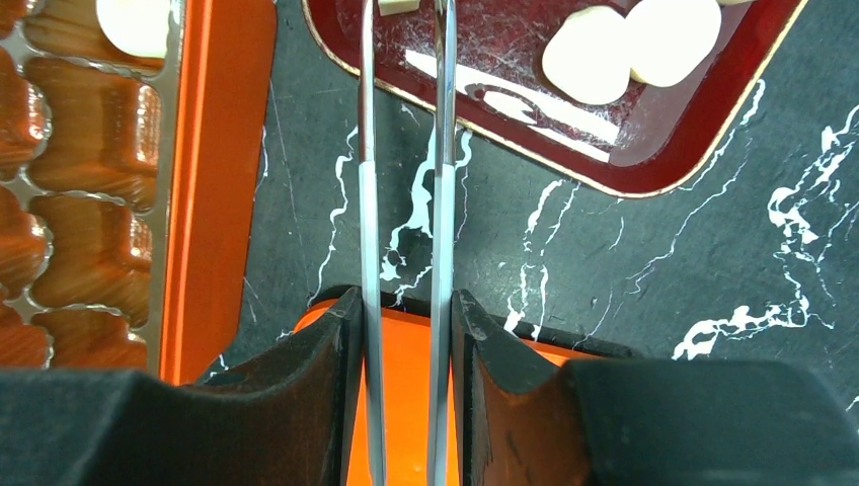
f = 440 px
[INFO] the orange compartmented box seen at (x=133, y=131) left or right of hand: Left
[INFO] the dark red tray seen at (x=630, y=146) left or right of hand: Right
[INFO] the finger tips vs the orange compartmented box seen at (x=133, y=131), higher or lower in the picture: Lower
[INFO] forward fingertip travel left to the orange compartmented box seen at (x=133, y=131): 7 centimetres
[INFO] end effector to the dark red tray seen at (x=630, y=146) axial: 7 centimetres
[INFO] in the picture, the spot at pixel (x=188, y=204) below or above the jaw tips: Above
